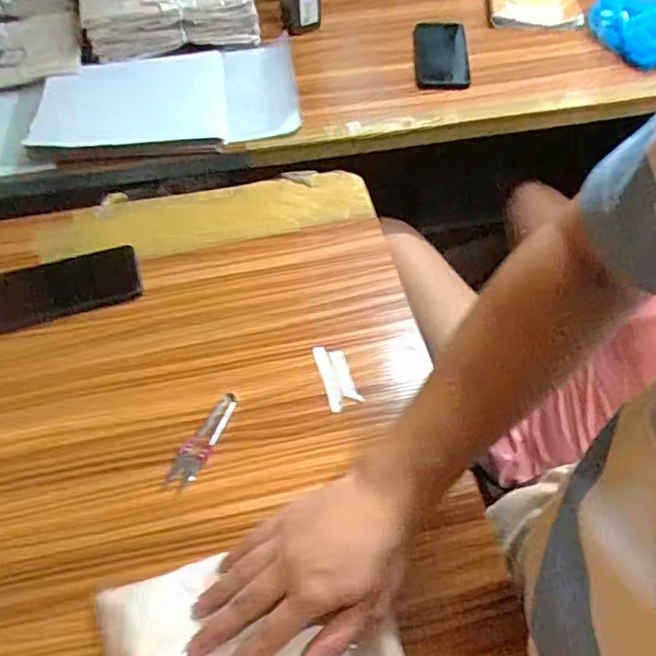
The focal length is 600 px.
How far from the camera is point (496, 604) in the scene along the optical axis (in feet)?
1.57

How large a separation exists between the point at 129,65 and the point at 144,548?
69.2 centimetres

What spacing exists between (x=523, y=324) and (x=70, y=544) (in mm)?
406

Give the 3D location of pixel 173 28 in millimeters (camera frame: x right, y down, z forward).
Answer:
(-228, -444, 887)

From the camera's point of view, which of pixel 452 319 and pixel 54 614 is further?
pixel 452 319

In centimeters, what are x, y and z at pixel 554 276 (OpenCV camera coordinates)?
(15.2, -3.4, 40.4)

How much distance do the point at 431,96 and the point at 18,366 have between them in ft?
2.15

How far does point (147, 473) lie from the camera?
21.38 inches

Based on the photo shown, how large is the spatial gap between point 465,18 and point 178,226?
2.111 ft

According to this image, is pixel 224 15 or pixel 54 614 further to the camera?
pixel 224 15

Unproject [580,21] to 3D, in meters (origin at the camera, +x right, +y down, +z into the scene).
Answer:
(0.413, -0.502, 0.980)

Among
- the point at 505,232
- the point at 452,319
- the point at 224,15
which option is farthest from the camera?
the point at 505,232

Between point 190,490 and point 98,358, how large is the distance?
0.585 feet

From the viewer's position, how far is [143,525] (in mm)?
515

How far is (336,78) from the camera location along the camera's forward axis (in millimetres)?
913

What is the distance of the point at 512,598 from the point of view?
1.571 feet

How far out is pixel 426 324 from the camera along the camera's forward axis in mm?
1012

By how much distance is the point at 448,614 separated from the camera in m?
0.47

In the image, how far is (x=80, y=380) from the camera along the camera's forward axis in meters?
0.60

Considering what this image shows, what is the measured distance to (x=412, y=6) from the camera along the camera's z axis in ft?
3.35

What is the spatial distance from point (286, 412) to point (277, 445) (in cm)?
3.4

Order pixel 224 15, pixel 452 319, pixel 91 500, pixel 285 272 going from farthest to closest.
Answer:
pixel 452 319 → pixel 224 15 → pixel 285 272 → pixel 91 500

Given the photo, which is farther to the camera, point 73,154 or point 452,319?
point 452,319
